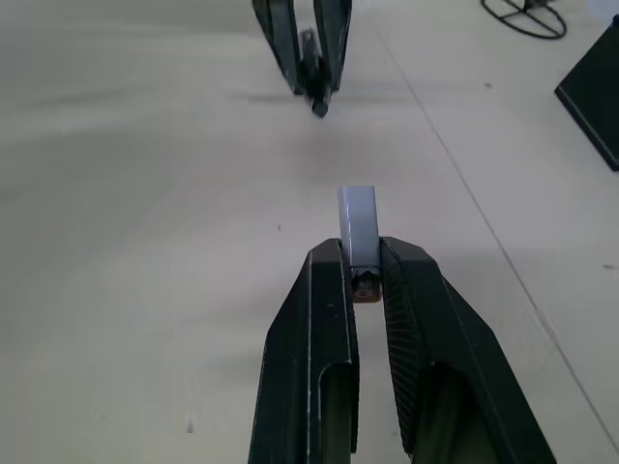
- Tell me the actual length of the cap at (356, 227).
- Roughly 0.031m.
